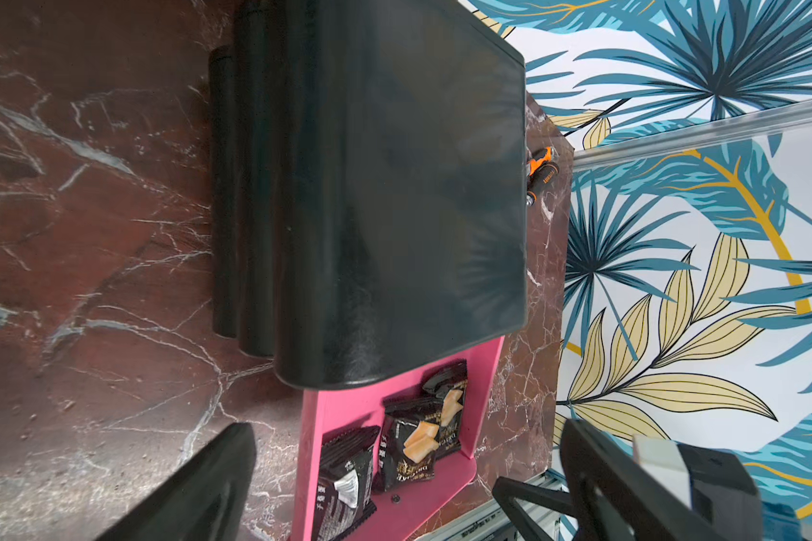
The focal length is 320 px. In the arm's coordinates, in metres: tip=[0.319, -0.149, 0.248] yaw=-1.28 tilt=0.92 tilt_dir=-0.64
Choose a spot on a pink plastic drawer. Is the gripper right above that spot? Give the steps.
Pink plastic drawer: pixel (415, 508)
Spot straight below the gripper: (300, 380)
Gap right in the image ≈ 0.123 m
Gap up in the image ≈ -0.135 m
Image right, in the arm's axes = (cos(yaw), sin(yaw)) = (cos(-1.28), sin(-1.28)) = (0.287, -0.958)
Image up, in the arm's axes = (-sin(yaw), cos(yaw)) = (0.958, 0.287)
Move = gap right × image right + gap up × image up = 0.123 × (0.287, -0.958) + (-0.135) × (0.958, 0.287) = (-0.094, -0.157) m
New position = tip + move = (0.319, -0.149) + (-0.094, -0.157) = (0.225, -0.306) m
Distance to move = √((-0.094)² + (-0.157)²) = 0.183 m
Lined up (within 0.02 m)? 0.183 ≥ 0.02, so no
